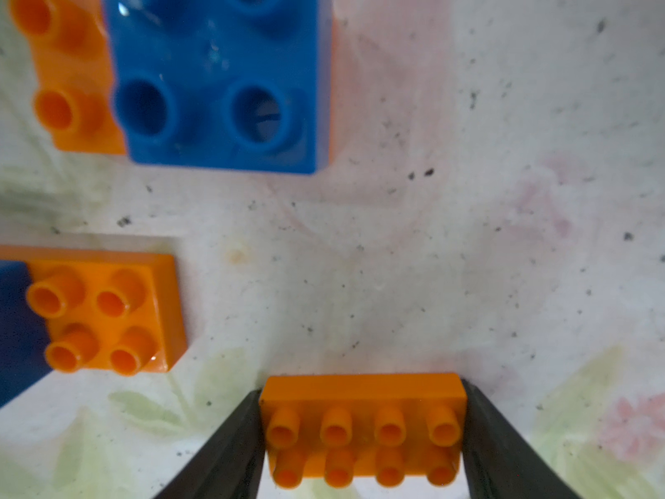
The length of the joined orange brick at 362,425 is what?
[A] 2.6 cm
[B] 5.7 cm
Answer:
[B] 5.7 cm
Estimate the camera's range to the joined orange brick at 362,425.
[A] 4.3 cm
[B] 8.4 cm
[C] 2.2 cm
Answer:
[B] 8.4 cm
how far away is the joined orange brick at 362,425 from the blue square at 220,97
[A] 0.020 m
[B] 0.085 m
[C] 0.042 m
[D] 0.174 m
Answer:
[B] 0.085 m
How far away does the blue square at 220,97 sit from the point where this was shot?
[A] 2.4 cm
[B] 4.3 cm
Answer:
[B] 4.3 cm
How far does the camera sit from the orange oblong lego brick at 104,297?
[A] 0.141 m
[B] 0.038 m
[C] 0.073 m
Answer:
[C] 0.073 m
